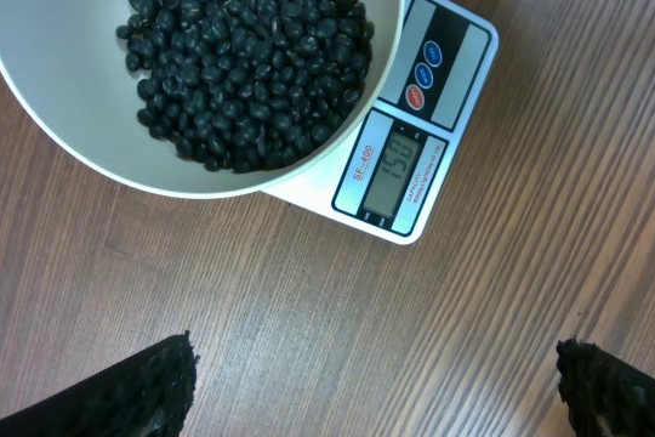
- How far does the bowl at x=61, y=49 sit from the gripper fingertips?
A) 319 mm
B) 208 mm
- B
- Work out how far the gripper fingertips are from the scale at x=374, y=186.
A) 243 mm
B) 166 mm
- B
